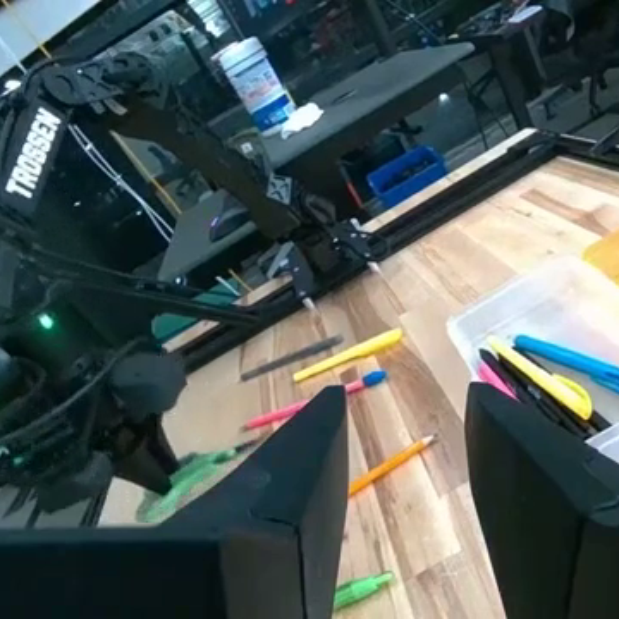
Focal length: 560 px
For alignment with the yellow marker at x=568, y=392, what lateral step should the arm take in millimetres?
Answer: 143 mm right
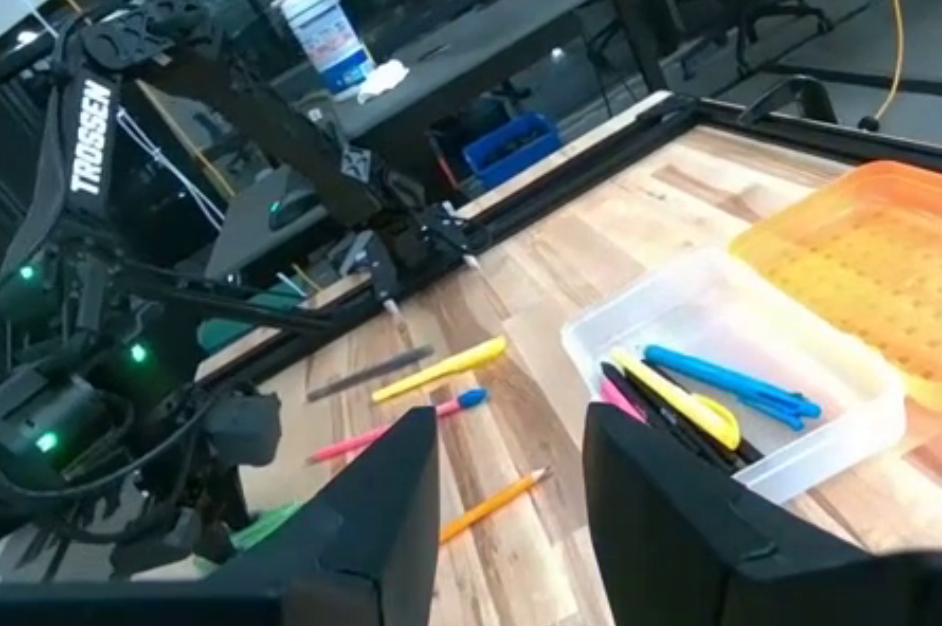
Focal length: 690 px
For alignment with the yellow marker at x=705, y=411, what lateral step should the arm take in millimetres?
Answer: 142 mm right
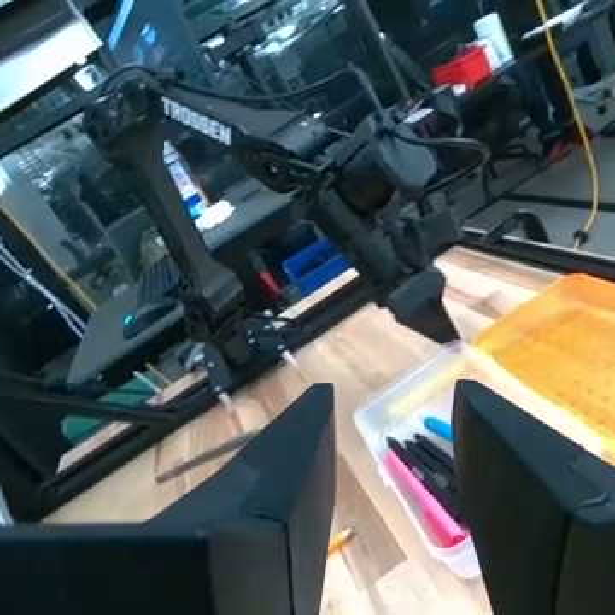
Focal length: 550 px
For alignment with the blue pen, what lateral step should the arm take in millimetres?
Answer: 75 mm right
